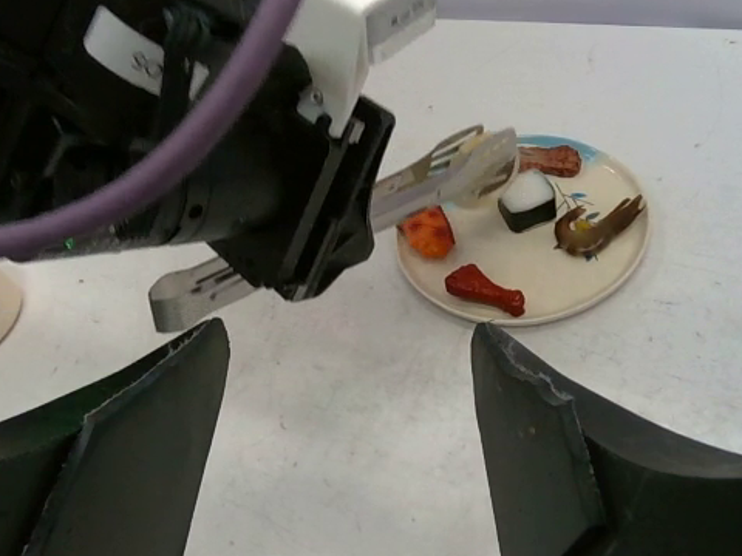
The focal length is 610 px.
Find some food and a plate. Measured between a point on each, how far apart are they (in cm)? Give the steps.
Food: at (467, 283), depth: about 46.3 cm
Plate: at (563, 284), depth: about 46.1 cm
Offset in the image plane: about 7.3 cm
Depth offset = 46.3 - 46.1 = 0.2 cm
Straight-line distance = sqrt(offset in the image plane^2 + depth offset^2) = sqrt(7.3^2 + 0.2^2) = 7.3 cm
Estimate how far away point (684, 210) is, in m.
0.48
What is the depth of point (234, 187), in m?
0.23
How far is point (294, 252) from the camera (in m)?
0.27
